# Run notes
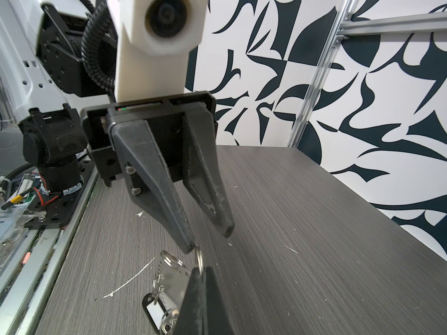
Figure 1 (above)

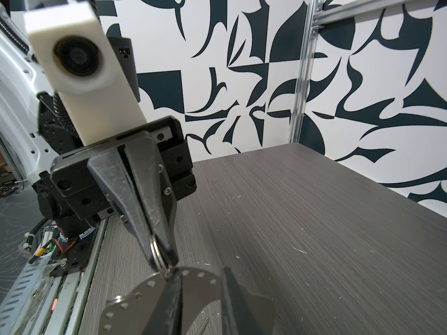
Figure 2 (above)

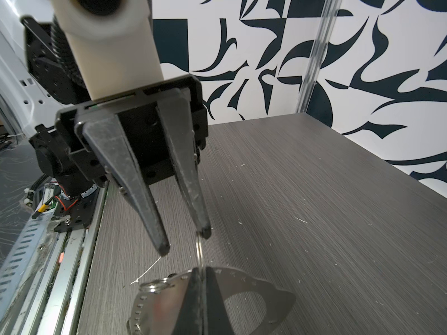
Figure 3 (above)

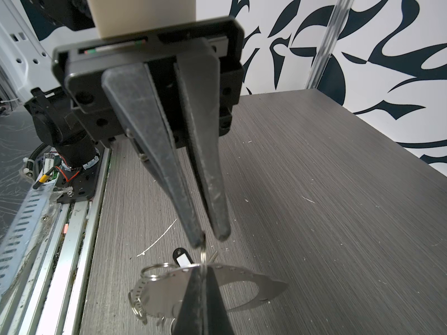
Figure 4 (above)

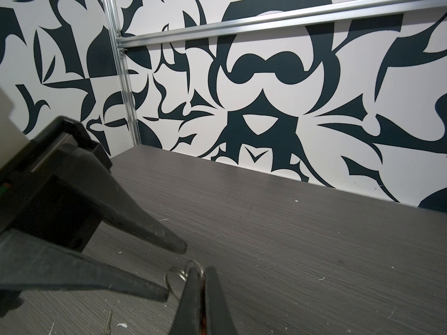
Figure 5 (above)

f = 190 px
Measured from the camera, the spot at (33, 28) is 49cm away.
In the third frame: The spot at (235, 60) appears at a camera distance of 65cm.
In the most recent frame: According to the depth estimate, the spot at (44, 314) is 27cm from the camera.
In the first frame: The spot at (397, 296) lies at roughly 33cm from the camera.
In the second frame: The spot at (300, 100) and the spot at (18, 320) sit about 95cm from each other.
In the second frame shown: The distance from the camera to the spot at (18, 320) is 25cm.
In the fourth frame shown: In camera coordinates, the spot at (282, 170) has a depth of 42cm.
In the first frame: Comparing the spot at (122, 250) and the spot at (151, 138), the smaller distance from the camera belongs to the spot at (151, 138).
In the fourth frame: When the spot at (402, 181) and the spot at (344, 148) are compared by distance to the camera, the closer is the spot at (402, 181).
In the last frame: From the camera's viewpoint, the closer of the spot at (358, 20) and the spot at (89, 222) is the spot at (89, 222).
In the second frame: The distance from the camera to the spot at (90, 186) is 12cm.
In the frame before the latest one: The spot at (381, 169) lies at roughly 46cm from the camera.
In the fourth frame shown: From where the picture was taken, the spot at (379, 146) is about 52cm away.
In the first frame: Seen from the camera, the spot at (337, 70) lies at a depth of 70cm.
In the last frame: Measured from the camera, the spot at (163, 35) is 61cm away.
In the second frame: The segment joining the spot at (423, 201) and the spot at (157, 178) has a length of 63cm.
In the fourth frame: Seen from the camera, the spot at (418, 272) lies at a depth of 30cm.
